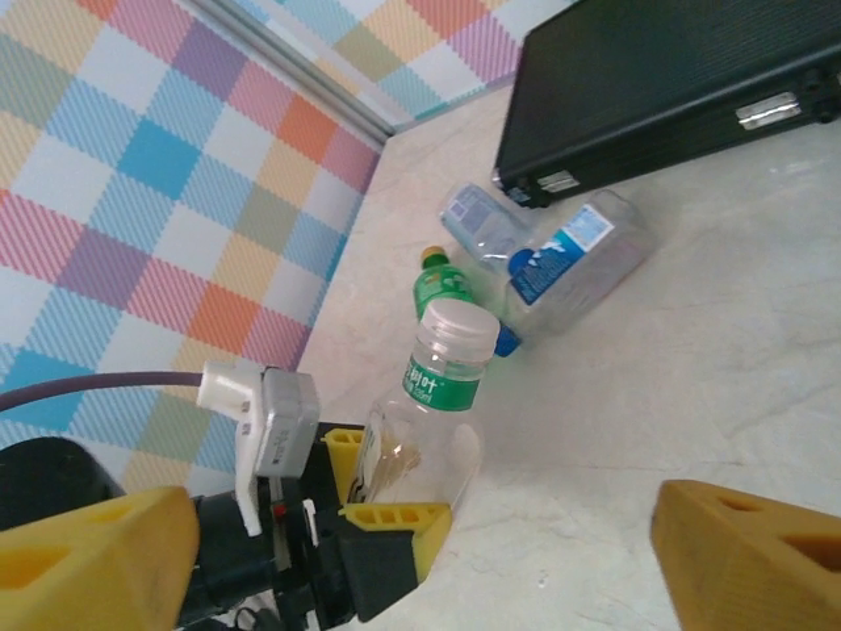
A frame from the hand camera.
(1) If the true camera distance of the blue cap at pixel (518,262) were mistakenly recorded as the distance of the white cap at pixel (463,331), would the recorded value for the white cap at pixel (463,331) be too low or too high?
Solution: too high
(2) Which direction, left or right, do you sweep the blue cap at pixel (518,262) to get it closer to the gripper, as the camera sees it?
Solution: left
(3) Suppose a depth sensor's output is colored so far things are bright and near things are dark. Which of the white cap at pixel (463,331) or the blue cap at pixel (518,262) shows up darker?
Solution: the white cap
